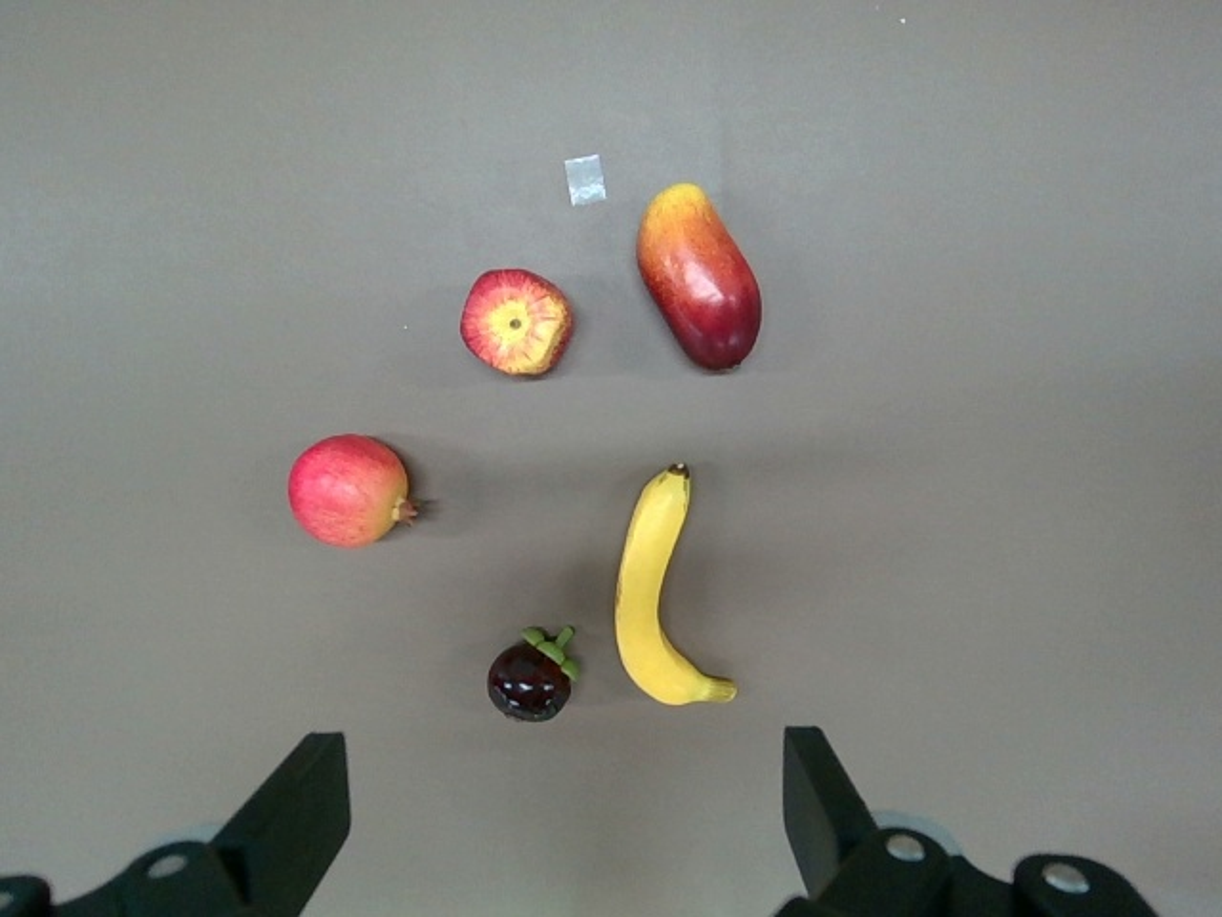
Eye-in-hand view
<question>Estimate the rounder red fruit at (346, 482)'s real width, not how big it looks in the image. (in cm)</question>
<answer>7.6 centimeters</answer>
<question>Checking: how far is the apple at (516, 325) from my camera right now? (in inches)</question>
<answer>18.1 inches</answer>
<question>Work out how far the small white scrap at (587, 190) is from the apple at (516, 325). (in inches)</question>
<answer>4.6 inches</answer>
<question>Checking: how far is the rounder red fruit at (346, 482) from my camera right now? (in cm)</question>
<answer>48.0 centimeters</answer>
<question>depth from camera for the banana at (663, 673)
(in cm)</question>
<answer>53.9 centimeters</answer>
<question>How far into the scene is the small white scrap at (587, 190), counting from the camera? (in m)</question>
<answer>0.500 meters</answer>
